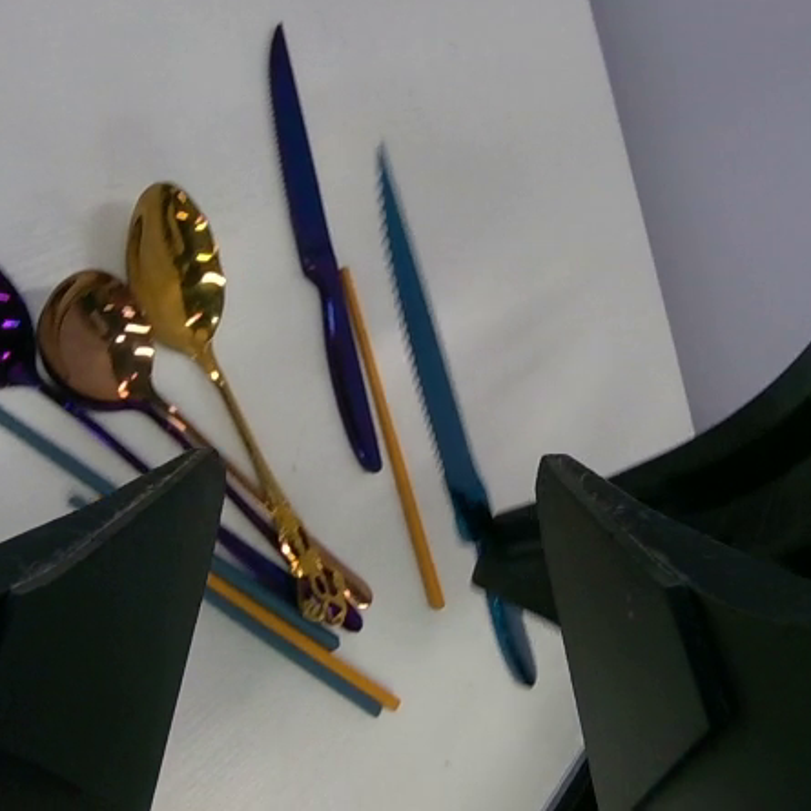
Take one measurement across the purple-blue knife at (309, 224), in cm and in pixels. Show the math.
True size ≈ 19.7 cm
Endpoints: (270, 53), (367, 470)
Apparent size = √((367 - 270)² + (470 - 53)²) = 428 px
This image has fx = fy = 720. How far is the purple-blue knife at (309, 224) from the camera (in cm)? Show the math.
Distance from the camera = focal length × true size / apparent size = 720 × 19.7 / 428 = 33.1 cm
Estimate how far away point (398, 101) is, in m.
0.38
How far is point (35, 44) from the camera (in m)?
0.25
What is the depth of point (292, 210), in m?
0.32
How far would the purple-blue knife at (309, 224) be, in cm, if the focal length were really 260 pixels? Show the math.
Distance from the camera = focal length × true size / apparent size = 260 × 19.7 / 428 = 12.0 cm
